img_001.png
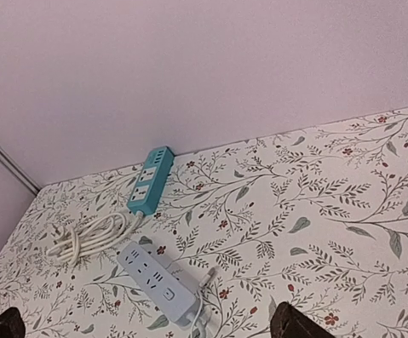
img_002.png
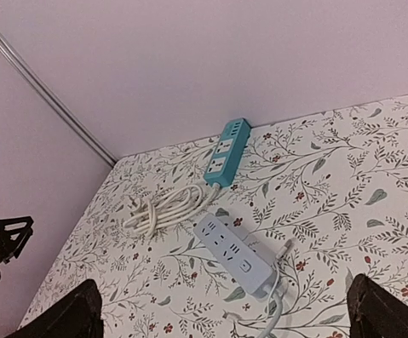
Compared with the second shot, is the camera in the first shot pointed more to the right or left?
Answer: right
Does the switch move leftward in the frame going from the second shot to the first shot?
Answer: yes
